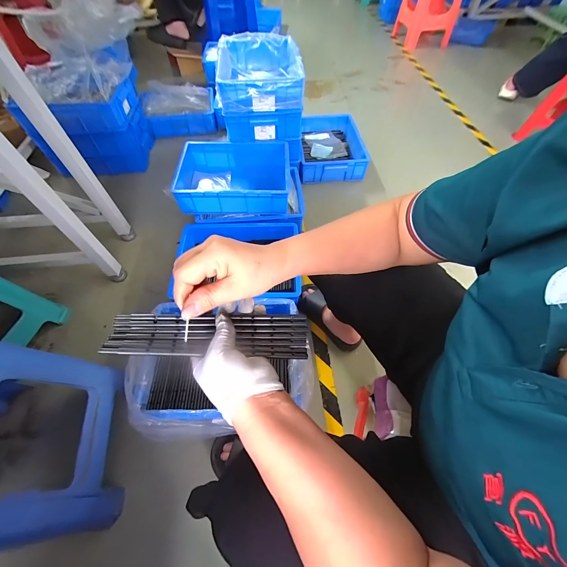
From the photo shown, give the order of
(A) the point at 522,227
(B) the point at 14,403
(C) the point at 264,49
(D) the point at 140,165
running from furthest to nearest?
(D) the point at 140,165, (C) the point at 264,49, (B) the point at 14,403, (A) the point at 522,227

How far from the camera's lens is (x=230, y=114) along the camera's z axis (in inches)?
39.48

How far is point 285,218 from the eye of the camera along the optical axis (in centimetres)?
97.5

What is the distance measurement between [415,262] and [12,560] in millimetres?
934

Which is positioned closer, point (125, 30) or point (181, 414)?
point (181, 414)

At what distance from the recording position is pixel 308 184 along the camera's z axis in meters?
1.230

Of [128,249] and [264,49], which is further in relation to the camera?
[264,49]

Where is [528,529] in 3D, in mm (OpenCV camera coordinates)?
(135, 136, 146)

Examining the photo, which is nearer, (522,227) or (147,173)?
(522,227)

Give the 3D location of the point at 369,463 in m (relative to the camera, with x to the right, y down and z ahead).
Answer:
(0.108, 0.227, 0.335)

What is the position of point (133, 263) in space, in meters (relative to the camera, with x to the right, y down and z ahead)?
(-0.579, -0.078, 1.028)

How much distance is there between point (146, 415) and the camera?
0.625 metres

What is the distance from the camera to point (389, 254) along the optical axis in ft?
1.202

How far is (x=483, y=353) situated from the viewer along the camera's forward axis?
215 millimetres

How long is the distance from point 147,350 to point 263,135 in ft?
3.393

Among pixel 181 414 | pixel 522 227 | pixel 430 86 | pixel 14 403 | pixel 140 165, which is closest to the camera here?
pixel 522 227

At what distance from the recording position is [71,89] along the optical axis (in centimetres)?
112.4

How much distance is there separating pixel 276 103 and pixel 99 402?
3.575ft

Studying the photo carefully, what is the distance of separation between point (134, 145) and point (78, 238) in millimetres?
770

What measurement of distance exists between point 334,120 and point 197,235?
96.9 centimetres

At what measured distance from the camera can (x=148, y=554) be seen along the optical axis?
621mm

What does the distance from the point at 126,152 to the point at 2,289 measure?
35.07 inches

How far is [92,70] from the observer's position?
1118mm
